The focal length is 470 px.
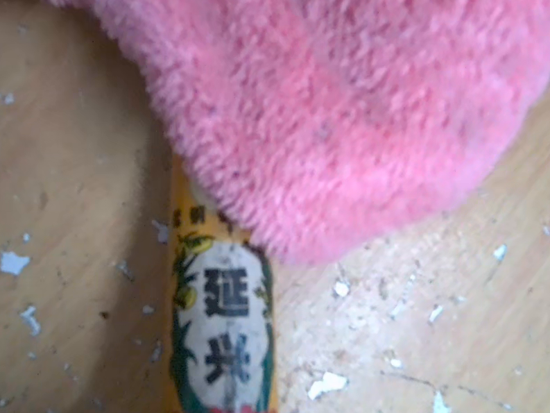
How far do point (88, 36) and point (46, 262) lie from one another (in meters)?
0.050

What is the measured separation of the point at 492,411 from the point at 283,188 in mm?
88

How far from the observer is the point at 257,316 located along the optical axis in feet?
0.285

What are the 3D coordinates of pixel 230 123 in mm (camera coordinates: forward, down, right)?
(87, -14, -9)

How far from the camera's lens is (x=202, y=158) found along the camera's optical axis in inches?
3.38

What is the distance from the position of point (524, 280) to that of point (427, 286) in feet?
0.090

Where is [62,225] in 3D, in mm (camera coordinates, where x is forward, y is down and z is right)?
(102, 4, -50)

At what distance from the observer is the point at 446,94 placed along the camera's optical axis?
0.317 ft

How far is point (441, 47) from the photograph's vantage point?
0.304 ft

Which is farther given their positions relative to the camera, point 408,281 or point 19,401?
point 408,281

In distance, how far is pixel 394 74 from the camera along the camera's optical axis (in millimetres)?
93

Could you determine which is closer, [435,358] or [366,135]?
[366,135]

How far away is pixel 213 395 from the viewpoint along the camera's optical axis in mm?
80

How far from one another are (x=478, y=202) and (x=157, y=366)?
9.0 centimetres

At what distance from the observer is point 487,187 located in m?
0.129

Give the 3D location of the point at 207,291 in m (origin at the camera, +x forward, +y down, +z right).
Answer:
(0.086, 0.015, -0.013)

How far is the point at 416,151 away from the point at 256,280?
0.039m

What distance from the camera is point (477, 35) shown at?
93 millimetres

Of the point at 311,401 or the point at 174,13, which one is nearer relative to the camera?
the point at 174,13

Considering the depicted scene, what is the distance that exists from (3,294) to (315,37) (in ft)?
0.281

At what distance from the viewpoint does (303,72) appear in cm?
9.0
